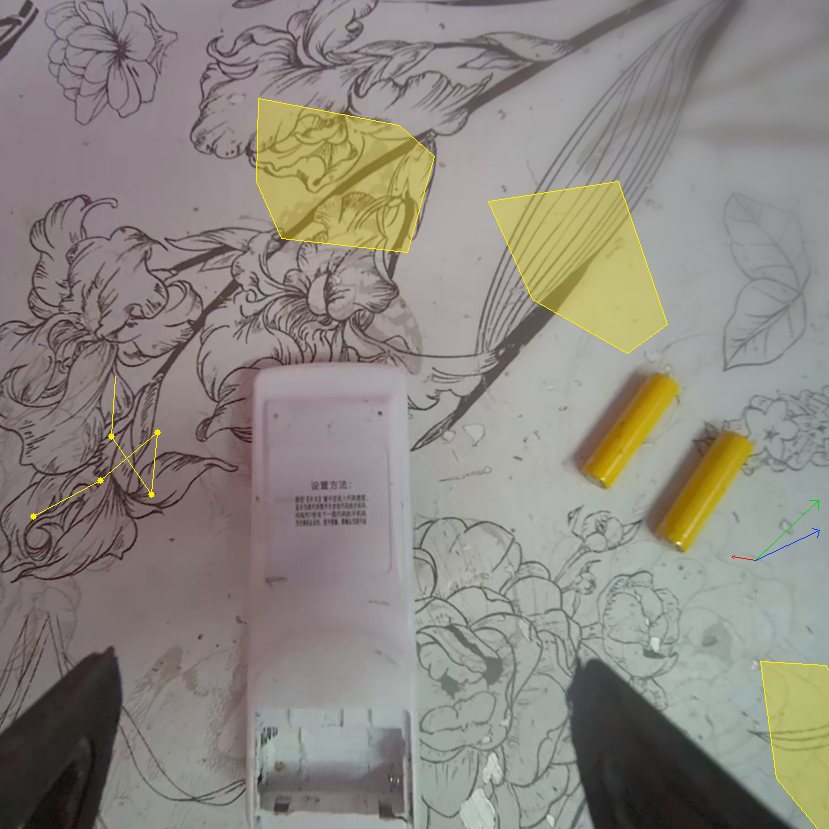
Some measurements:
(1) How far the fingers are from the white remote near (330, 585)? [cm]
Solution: The gap from the gripper tips to the white remote near (330, 585) is around 7.5 cm.
